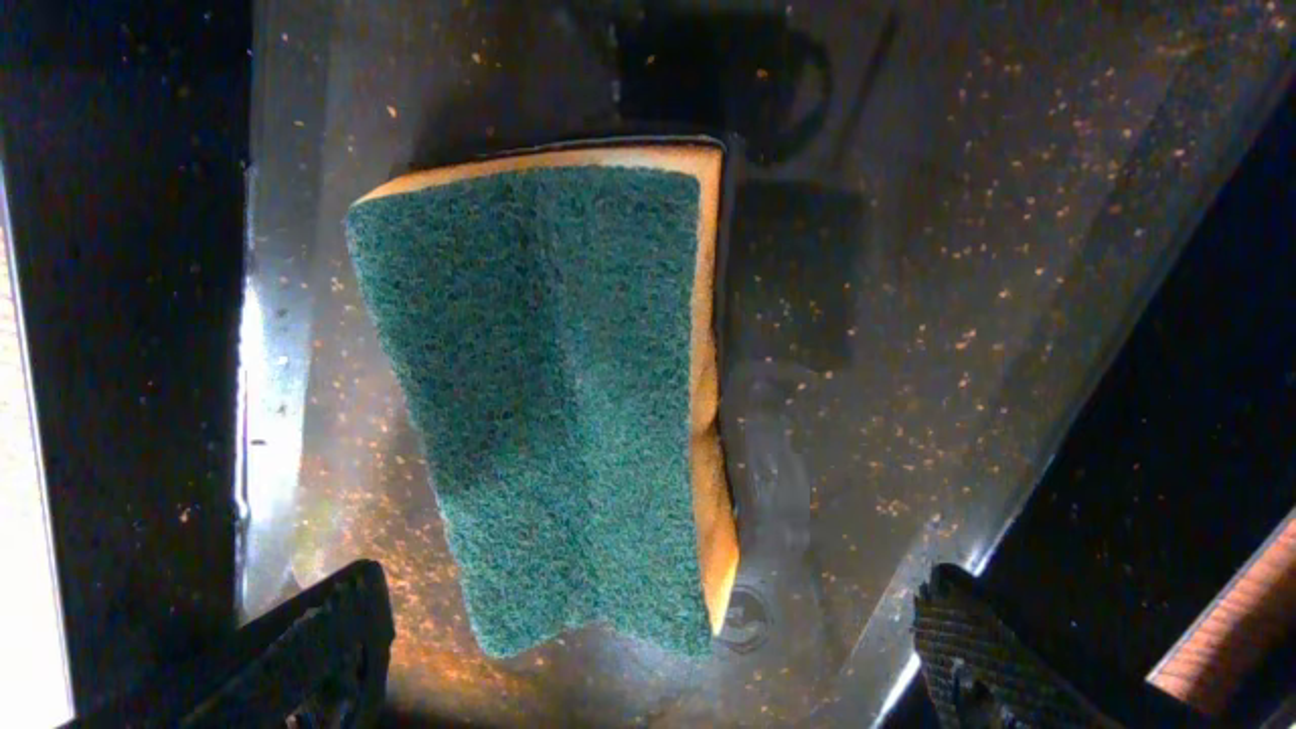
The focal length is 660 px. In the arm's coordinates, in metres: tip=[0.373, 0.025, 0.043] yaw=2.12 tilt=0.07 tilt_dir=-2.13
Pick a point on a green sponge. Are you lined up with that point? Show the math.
Green sponge: at (547, 385)
Going straight down, the gripper lands at: (651, 516)
Error right in the image ~ -0.017 m
Error up in the image ~ 0.023 m
Image right, in the arm's axes = (cos(yaw), sin(yaw)) = (cos(2.12), sin(2.12)) = (-0.522, 0.853)
Image up, in the arm's axes = (-sin(yaw), cos(yaw)) = (-0.853, -0.522)
Move = error right * image right + error up * image up = -0.017 * (-0.522, 0.853) + 0.023 * (-0.853, -0.522) = (-0.011, -0.027) m
New position = tip + move = (0.373, 0.025) + (-0.011, -0.027) = (0.362, -0.002) m
Distance to move = sqrt((-0.011)**2 + (-0.027)**2) = 0.029 m
Lined up (within 0.02 m)? 0.029 >= 0.02, so no
